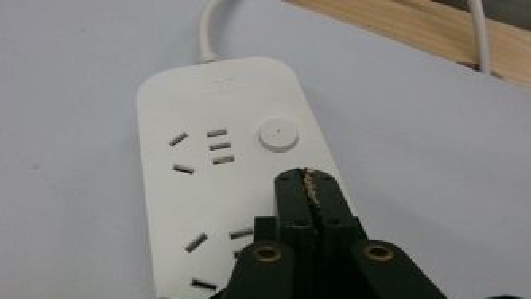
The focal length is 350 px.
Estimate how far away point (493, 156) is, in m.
0.171
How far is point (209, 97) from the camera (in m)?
0.138
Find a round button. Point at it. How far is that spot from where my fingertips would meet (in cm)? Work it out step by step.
Where the fingertips would meet: at (301, 210), depth ~ 11.2 cm
Round button: at (280, 134), depth ~ 12.8 cm
Ahead = object depth - fingertip depth = 12.8 - 11.2 = 1.6 cm
Right of the fingertips ~ -0.7 cm
Down from the fingertips ~ -2.7 cm
Total distance = sqrt(ahead**2 + right**2 + down**2) = sqrt(1.6**2 + (-0.7)**2 + (-2.7)**2) = 3.2 cm
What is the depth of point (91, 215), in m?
0.143
